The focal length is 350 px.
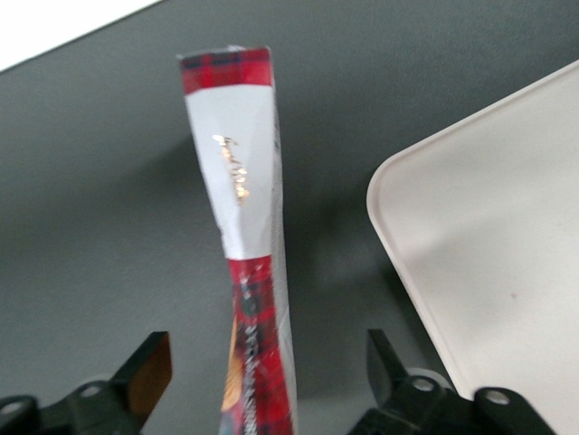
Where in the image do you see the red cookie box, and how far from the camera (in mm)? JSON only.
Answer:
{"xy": [244, 272], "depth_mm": 142}

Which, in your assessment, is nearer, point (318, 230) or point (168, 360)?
point (168, 360)

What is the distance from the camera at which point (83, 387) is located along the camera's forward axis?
0.104 meters

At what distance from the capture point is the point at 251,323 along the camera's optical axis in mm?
143

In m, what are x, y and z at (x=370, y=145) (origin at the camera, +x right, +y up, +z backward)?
(0.056, 0.055, -0.252)

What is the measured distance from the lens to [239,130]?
0.451ft

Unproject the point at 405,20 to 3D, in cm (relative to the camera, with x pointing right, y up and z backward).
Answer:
(8.1, 14.4, -24.9)

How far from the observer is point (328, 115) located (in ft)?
0.827

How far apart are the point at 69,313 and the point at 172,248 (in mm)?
91

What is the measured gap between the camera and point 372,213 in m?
0.245

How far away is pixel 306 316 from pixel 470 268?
0.404 ft

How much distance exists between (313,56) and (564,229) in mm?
218

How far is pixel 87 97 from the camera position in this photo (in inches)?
10.09

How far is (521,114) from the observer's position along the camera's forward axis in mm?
248

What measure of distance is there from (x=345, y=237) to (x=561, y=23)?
213 millimetres

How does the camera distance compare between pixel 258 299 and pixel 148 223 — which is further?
pixel 148 223

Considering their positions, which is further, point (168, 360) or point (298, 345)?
point (298, 345)

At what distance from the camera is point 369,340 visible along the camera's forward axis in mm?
140
